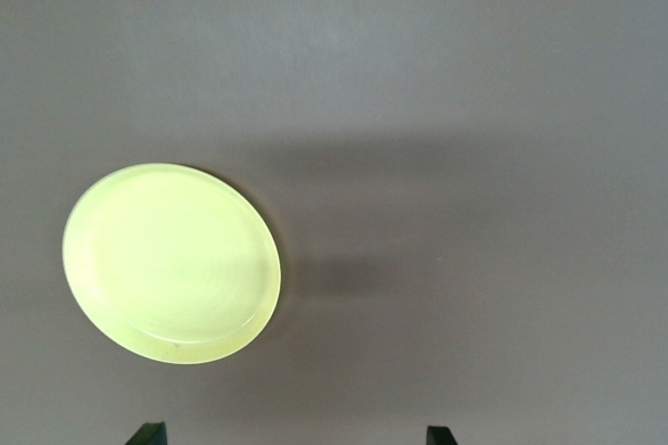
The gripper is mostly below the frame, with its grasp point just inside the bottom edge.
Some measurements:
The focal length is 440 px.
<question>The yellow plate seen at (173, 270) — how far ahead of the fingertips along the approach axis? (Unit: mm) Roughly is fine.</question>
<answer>239</answer>
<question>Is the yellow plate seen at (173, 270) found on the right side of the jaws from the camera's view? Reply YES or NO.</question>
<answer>NO</answer>
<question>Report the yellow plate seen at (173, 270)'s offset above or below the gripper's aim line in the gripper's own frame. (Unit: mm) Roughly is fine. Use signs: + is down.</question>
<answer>-37</answer>
